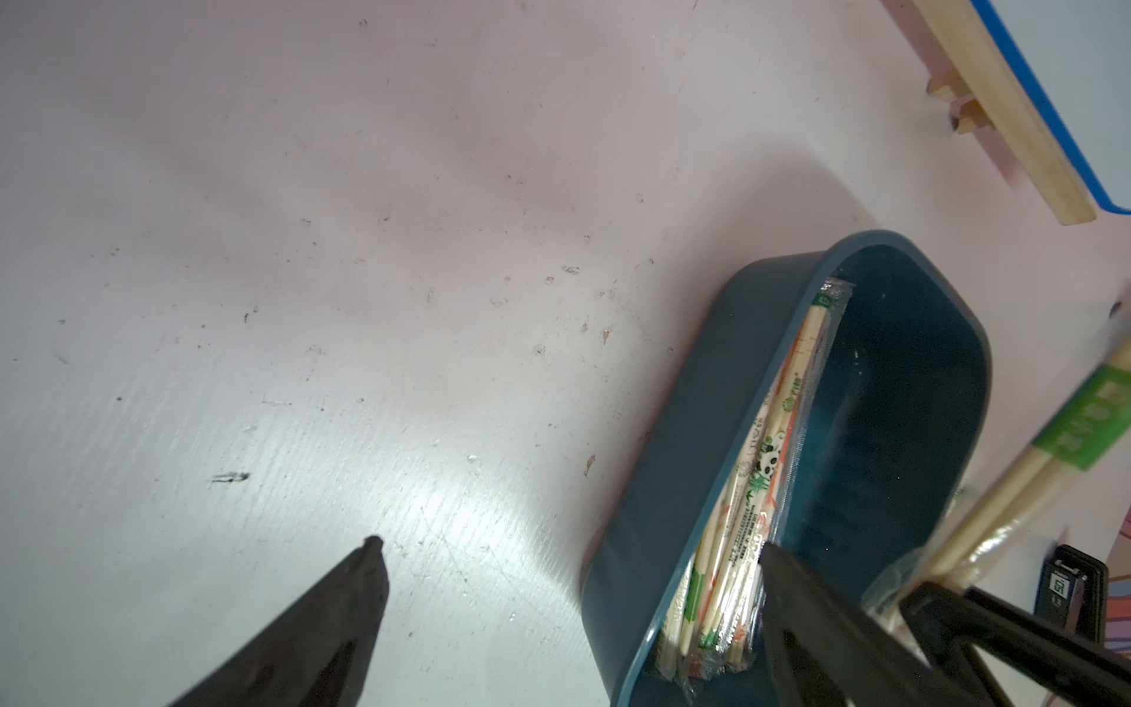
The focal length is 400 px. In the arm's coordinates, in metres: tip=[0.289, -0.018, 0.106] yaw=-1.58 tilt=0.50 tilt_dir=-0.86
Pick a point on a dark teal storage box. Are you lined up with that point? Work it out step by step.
Dark teal storage box: at (901, 399)
Where the gripper would land: (489, 436)
Error right in the picture ≈ 0.261 m
Error up in the picture ≈ -0.006 m, after correcting for the viewing angle (in raw pixels, the point is above the landing spot)
Picture right, in the arm's axes = (cos(yaw), sin(yaw)) = (cos(-1.58), sin(-1.58)) = (-0.009, -1.000)
Picture up, in the arm's axes = (-sin(yaw), cos(yaw)) = (1.000, -0.009)
Move = error right × picture right + error up × picture up = 0.261 × (-0.009, -1.000) + (-0.006) × (1.000, -0.009) = (-0.008, -0.261) m
New position = tip + move = (0.289, -0.018) + (-0.008, -0.261) = (0.281, -0.279) m
Length of the move = √((-0.008)² + (-0.261)²) = 0.261 m
Lined up (within 0.02 m)? 0.261 ≥ 0.02, so no
